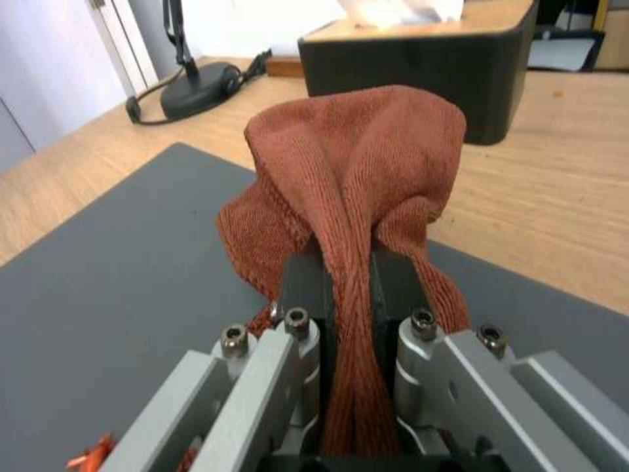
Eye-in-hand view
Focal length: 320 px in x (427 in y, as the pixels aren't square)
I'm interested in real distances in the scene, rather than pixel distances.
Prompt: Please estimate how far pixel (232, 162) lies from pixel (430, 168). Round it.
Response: Roughly 12 inches

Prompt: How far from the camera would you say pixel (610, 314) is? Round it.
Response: Roughly 7 inches

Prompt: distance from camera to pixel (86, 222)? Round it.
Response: Roughly 15 inches

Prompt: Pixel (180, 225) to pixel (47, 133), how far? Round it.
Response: Roughly 24 inches

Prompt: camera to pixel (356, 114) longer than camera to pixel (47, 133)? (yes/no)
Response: No

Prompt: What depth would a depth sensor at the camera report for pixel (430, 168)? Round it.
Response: Roughly 6 inches

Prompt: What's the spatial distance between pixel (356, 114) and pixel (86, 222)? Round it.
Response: Roughly 15 inches

